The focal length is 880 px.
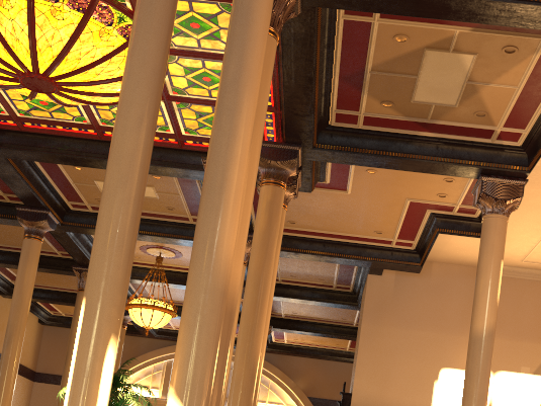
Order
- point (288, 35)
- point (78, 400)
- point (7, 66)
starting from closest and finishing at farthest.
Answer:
point (78, 400) → point (288, 35) → point (7, 66)

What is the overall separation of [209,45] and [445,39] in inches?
108

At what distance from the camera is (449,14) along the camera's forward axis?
9122 mm

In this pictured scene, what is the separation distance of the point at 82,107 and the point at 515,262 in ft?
29.9

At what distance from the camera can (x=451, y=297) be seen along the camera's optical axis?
17910 mm

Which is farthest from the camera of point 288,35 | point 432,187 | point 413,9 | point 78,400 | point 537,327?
point 537,327

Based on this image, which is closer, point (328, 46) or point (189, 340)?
point (189, 340)

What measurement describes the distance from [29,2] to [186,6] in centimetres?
167

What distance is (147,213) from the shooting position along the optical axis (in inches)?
682

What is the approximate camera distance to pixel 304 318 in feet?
79.7

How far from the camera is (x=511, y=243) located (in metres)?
16.5

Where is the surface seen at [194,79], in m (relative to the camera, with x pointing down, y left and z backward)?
(-1.53, 0.99, -11.79)

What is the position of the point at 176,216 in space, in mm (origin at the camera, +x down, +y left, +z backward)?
(277, 1814, -17247)

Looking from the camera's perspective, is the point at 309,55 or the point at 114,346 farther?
the point at 309,55

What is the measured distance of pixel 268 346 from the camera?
92.5 feet

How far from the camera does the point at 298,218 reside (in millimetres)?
16395

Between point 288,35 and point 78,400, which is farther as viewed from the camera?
point 288,35

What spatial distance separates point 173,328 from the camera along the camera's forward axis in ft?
92.9

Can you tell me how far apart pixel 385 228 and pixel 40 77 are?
24.5 ft

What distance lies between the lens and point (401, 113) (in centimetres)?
1193

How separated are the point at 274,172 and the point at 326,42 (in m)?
2.59

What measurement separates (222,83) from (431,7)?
2504mm

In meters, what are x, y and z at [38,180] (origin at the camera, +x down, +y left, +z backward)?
(-0.36, 4.14, -16.11)
